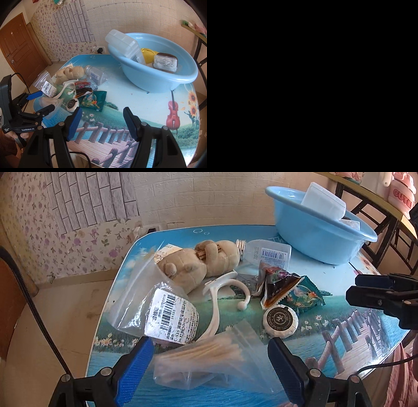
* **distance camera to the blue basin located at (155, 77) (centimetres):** 9.2
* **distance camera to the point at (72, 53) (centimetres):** 115.0
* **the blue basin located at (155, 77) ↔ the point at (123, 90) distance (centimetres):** 10.9
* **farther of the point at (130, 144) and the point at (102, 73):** point at (102, 73)
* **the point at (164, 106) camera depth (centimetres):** 14.2
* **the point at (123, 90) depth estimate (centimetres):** 19.6
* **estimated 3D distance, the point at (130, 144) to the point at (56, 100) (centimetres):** 22.0
